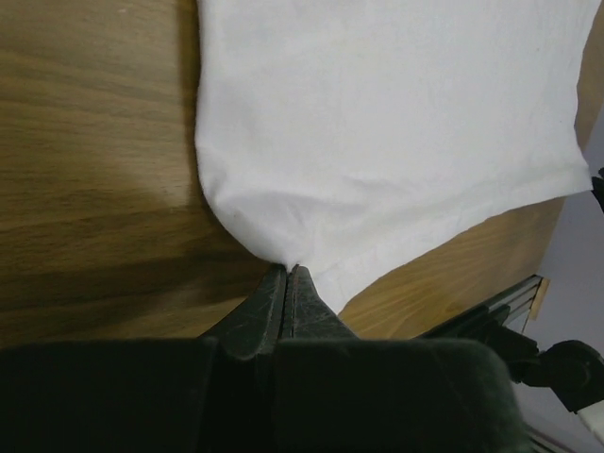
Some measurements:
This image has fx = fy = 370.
Operator: Which has the larger depth value, the spot at pixel (x=329, y=192) or the spot at pixel (x=155, y=209)?
Robot: spot at pixel (x=329, y=192)
Operator: Now find how far the spot at pixel (x=329, y=192) is from the spot at pixel (x=324, y=209). I need it in mm.
Robot: 9
Operator: Need the closer of the spot at pixel (x=324, y=209) and the spot at pixel (x=562, y=89) to the camera.
Robot: spot at pixel (x=324, y=209)
